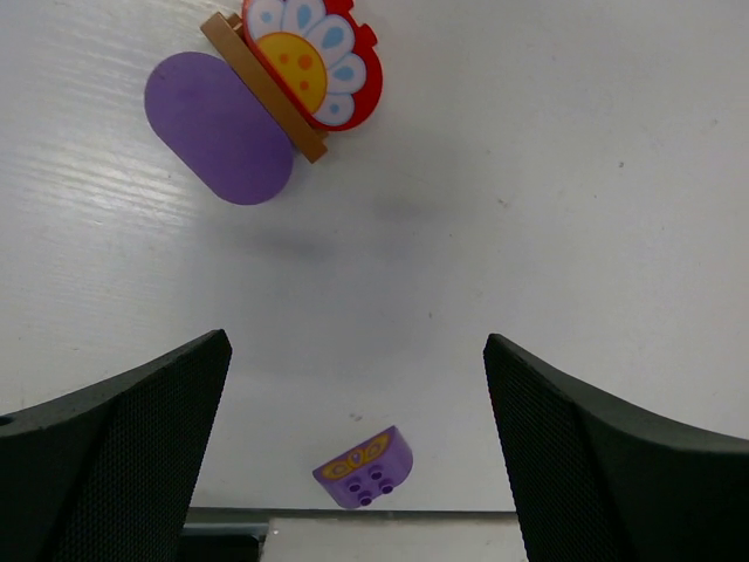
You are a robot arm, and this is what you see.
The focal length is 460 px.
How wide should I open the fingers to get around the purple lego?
3.5 cm

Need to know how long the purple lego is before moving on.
6.0 cm

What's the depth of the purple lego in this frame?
29.3 cm

